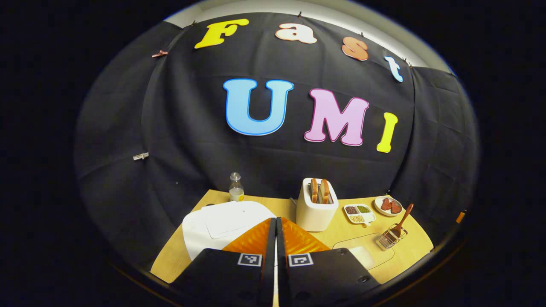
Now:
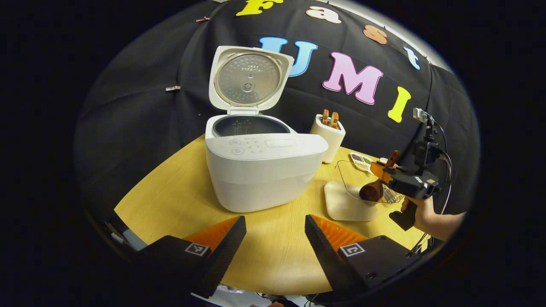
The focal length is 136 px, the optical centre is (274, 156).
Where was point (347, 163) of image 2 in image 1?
[342, 220]
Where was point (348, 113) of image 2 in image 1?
[336, 161]
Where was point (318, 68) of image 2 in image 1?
[296, 115]
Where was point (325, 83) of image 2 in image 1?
[307, 135]
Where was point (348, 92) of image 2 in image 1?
[333, 139]
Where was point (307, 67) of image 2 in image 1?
[284, 117]
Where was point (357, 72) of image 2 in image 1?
[341, 111]
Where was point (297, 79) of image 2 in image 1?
[274, 135]
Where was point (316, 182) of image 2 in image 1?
hidden
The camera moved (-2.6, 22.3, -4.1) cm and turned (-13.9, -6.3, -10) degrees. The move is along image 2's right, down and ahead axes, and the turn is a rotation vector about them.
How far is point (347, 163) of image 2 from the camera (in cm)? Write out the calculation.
In image 1: (342, 220)
Lens distortion: too large to triangulate
Depth by eye: about 57.4 cm
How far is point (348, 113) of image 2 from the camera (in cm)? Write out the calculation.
In image 1: (336, 161)
Lens distortion: too large to triangulate
Depth by eye: about 66.2 cm
